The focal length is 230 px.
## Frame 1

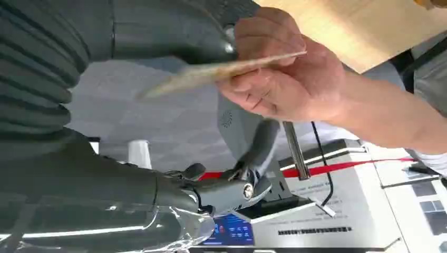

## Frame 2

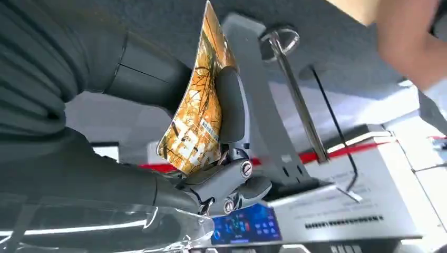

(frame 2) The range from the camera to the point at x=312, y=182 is 1.1 m.
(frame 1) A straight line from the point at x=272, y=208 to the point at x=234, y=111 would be 0.5 m long.
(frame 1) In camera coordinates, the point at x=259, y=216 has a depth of 1.0 m.
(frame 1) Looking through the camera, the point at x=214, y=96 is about 2.1 m away.
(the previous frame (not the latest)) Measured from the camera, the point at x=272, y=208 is 1.0 m away.
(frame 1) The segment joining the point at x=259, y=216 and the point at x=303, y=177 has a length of 0.6 m.
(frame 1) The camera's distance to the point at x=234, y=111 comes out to 1.2 m.
